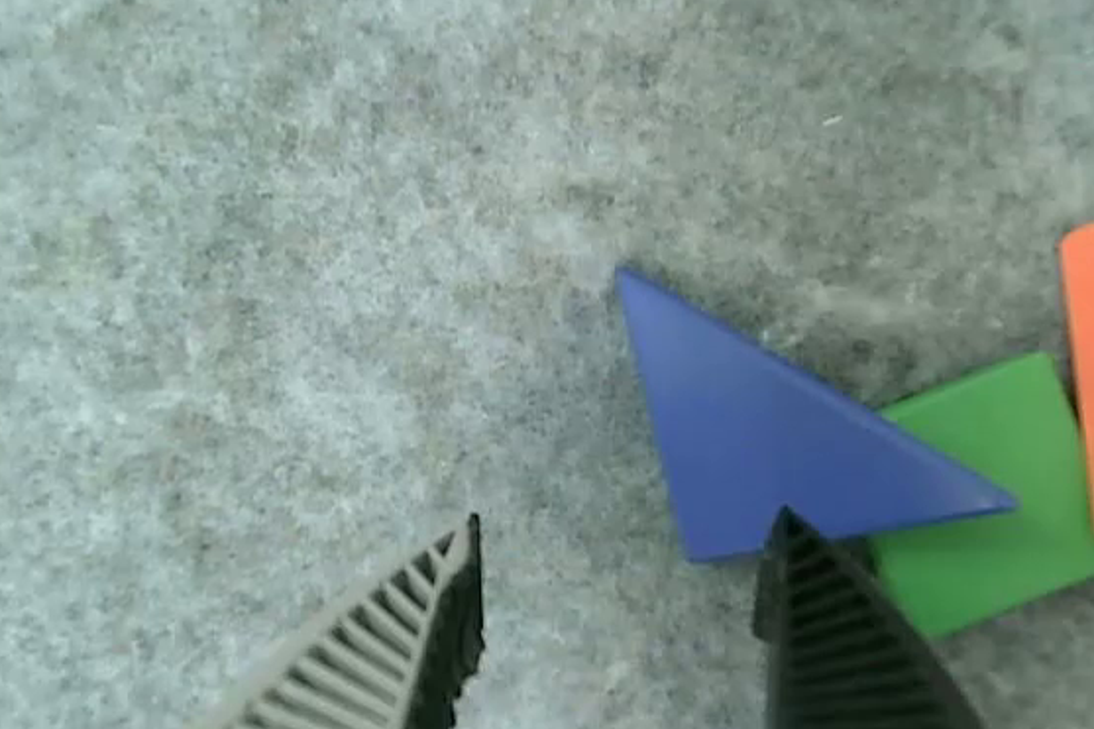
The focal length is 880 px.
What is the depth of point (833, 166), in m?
0.147
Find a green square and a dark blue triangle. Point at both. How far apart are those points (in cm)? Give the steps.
Green square: at (1004, 421), depth ≈ 13.6 cm
Dark blue triangle: at (755, 439), depth ≈ 13.3 cm
Offset in the image plane ≈ 3.9 cm
Depth offset = 13.6 − 13.3 = 0.3 cm
Straight-line distance = √(offset in the image plane² + depth offset²) = √(3.9² + 0.3²) = 3.9 cm
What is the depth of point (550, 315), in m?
0.149
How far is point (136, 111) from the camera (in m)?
0.151
